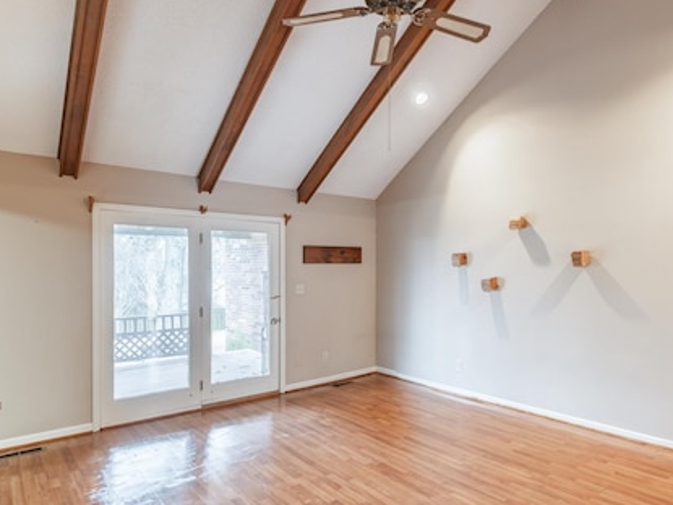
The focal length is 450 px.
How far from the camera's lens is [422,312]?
5763 mm

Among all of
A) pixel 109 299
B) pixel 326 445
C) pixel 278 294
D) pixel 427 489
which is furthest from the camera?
pixel 278 294

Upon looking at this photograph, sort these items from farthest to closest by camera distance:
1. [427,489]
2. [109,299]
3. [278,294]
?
[278,294], [109,299], [427,489]

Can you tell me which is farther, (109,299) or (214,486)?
(109,299)

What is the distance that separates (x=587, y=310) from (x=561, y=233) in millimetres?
798

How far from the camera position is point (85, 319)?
450cm

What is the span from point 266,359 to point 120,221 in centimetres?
219

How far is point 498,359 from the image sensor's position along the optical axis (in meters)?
4.75

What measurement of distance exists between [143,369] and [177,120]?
8.10ft

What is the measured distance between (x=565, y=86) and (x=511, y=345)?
2669 millimetres

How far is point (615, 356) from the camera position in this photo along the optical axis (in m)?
3.73

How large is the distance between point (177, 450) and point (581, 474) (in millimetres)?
3297

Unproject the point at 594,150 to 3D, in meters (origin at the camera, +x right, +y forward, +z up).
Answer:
(2.43, 4.02, 0.95)

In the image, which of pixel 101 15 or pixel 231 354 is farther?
pixel 231 354

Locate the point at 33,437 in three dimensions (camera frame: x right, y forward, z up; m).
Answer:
(-2.64, 4.22, -1.66)

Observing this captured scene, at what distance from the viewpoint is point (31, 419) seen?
4.24 m

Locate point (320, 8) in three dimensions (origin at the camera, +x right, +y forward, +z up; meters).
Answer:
(-0.10, 3.94, 2.00)

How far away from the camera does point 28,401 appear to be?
13.9ft

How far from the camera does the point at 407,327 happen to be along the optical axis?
19.7ft

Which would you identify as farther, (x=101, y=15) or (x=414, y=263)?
(x=414, y=263)

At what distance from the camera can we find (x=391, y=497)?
9.50ft

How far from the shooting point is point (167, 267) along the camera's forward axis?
4.94 meters

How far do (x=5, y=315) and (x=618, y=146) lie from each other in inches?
219
